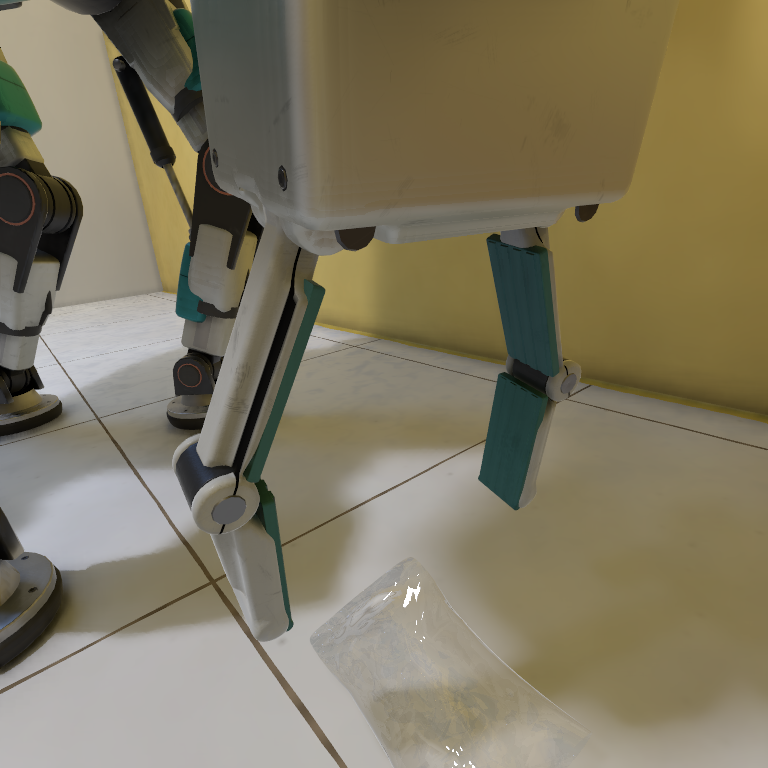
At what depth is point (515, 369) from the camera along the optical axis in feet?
0.649

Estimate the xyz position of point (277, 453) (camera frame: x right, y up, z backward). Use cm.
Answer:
(-10.4, -6.8, -46.8)

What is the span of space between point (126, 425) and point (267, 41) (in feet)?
1.910

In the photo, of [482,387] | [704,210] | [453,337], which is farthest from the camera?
[453,337]

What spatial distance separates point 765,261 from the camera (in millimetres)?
418

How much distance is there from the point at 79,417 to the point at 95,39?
1.700 meters

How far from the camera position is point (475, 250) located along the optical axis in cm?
66.0

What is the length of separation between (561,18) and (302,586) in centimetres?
29.2

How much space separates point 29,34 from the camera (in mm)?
1532

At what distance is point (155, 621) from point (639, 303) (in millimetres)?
516

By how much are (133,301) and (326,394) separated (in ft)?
4.588

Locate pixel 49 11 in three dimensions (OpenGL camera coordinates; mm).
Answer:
(-1080, 1203, -1551)

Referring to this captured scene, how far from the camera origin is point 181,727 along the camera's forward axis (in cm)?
21.6

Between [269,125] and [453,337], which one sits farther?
[453,337]

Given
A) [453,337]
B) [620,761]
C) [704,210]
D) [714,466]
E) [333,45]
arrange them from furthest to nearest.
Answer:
1. [453,337]
2. [704,210]
3. [714,466]
4. [620,761]
5. [333,45]

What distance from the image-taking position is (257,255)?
0.115 metres

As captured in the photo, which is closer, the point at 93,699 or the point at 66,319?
the point at 93,699

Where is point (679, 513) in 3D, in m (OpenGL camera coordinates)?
(0.202, -0.088, -0.328)

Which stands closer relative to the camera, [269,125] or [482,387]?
[269,125]

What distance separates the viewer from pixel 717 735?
0.194 metres

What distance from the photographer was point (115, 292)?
1.831 meters

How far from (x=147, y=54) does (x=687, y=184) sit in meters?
0.522

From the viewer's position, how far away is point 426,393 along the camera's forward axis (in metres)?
0.587
